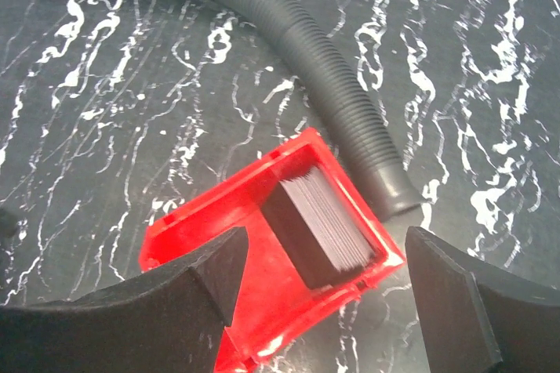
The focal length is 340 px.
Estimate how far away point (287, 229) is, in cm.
29.5
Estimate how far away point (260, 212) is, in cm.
31.7
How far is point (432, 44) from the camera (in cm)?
35.6
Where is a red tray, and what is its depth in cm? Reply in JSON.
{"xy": [279, 309], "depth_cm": 29.9}
